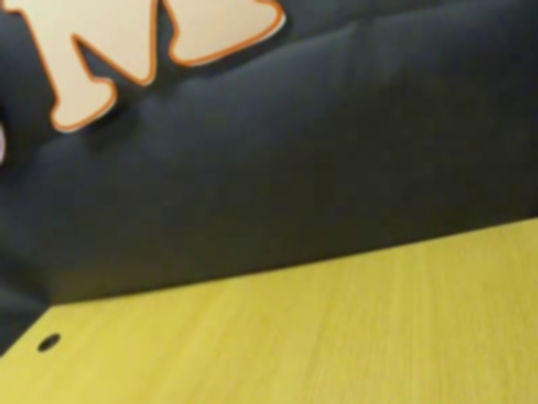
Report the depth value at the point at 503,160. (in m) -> I'd estimate 0.497 m.
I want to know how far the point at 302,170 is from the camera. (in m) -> 0.576 m or so.
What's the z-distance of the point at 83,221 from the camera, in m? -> Approximately 0.701 m.
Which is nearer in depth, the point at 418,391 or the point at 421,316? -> The point at 418,391 is the nearer one.
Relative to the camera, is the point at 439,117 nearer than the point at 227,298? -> yep
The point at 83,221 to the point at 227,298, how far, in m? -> Best guess: 0.301 m.
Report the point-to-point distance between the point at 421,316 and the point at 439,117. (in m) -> Just about 0.273 m.
